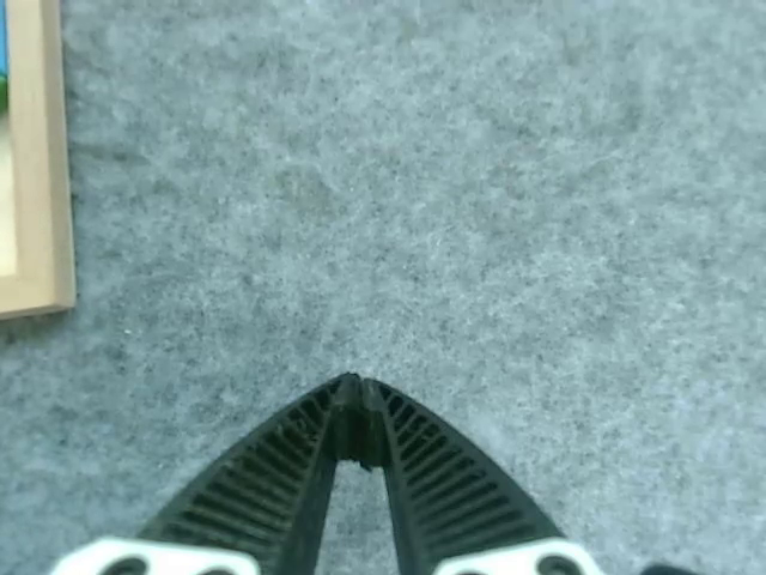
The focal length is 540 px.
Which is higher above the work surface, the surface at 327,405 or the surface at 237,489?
the surface at 237,489
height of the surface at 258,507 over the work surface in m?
about 0.046 m
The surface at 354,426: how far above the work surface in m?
about 0.022 m
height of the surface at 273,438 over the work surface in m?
about 0.032 m
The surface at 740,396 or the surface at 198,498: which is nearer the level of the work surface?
the surface at 740,396
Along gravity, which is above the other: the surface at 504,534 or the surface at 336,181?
the surface at 504,534
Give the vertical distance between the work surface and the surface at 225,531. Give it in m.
about 0.051 m
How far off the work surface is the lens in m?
about 0.137 m
